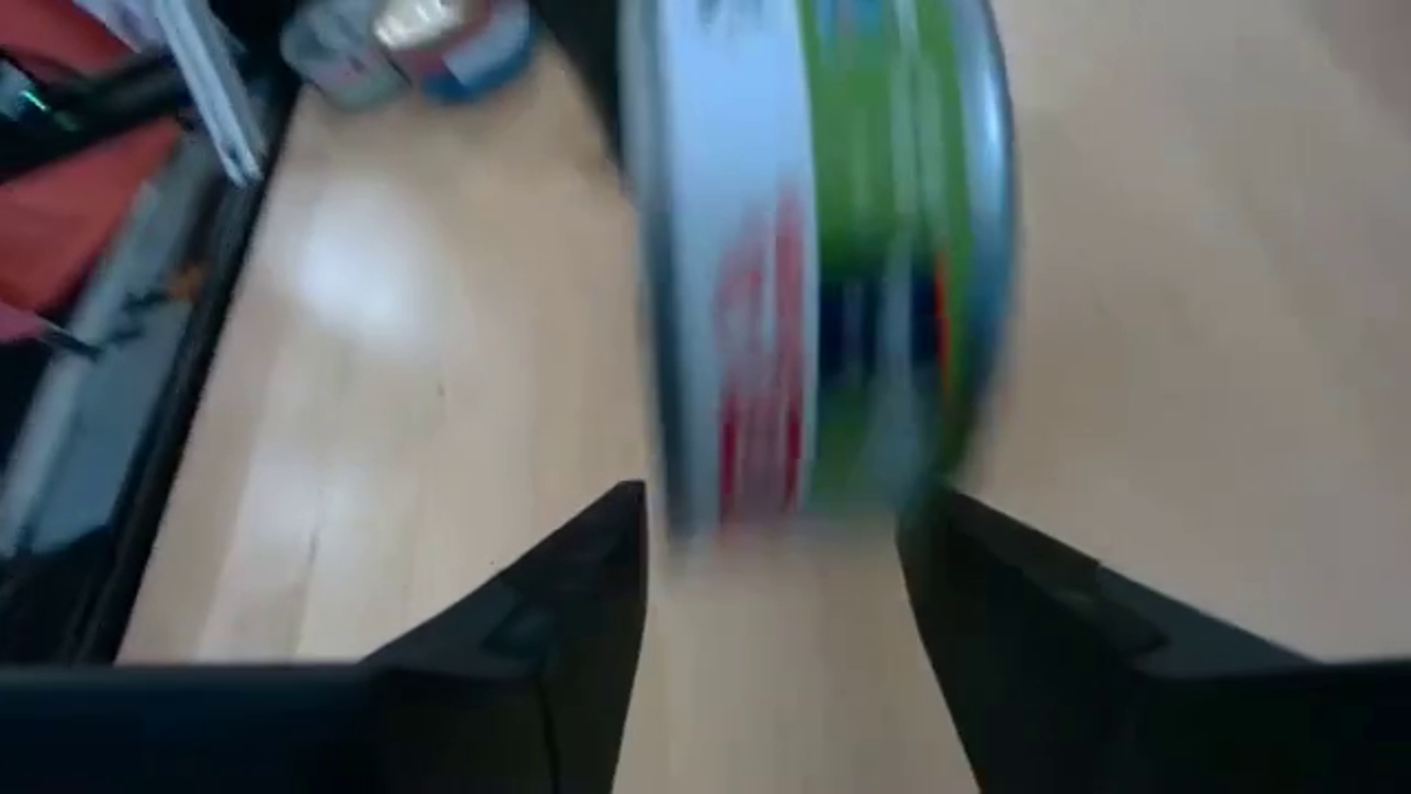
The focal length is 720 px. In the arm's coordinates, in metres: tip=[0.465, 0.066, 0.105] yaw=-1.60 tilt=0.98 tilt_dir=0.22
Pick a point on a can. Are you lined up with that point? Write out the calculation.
Can: pixel (821, 142)
Going straight down, the gripper lands at: (769, 519)
Offset right in the picture ≈ 0.020 m
Offset up in the picture ≈ 0.019 m
Picture right, in the arm's axes = (cos(yaw), sin(yaw)) = (cos(-1.60), sin(-1.60)) = (-0.029, -1.000)
Picture up, in the arm's axes = (-sin(yaw), cos(yaw)) = (1.000, -0.029)
Move = offset right × picture right + offset up × picture up = 0.020 × (-0.029, -1.000) + 0.019 × (1.000, -0.029) = (0.018, -0.021) m
Goal = tip + move = (0.465, 0.066) + (0.018, -0.021) = (0.483, 0.045) m
Length of the move = √(0.018² + (-0.021)²) = 0.028 m
Lined up (within 0.02 m)? 0.028 ≥ 0.02, so no
